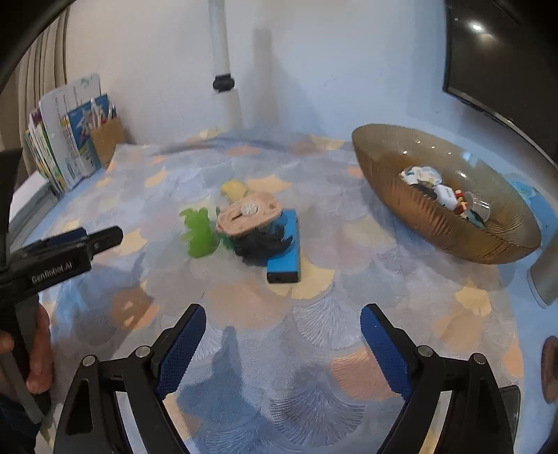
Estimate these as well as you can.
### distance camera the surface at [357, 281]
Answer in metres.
0.161 m

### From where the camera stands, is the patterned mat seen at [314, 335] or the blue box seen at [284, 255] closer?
the patterned mat

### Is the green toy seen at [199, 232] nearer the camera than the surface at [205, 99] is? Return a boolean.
true

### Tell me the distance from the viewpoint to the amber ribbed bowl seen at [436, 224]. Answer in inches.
5.1 in

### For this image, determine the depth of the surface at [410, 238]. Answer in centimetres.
19.2 cm

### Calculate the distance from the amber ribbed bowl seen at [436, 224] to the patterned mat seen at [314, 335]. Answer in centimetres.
12.0 cm

